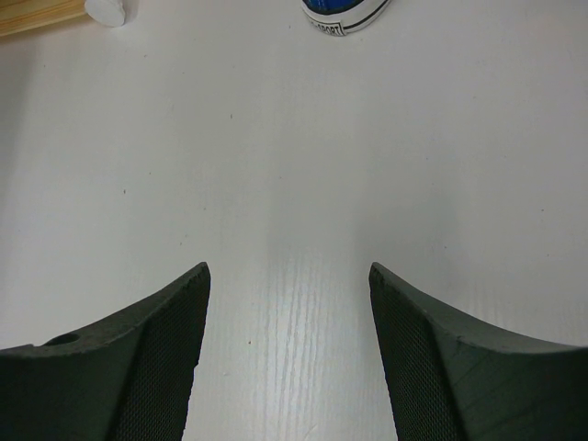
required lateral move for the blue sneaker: Right
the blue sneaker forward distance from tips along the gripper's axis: 7.8 inches
